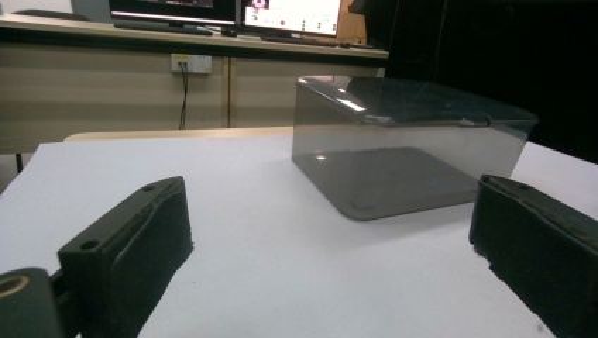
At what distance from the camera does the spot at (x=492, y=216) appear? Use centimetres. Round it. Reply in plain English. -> I'd estimate 9 centimetres.
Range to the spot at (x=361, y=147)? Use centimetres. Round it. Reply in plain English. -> The camera is 26 centimetres from the spot at (x=361, y=147).
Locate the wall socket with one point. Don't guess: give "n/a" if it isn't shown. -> (x=191, y=64)
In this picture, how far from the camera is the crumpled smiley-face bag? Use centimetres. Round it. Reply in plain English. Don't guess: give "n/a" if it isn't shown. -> n/a
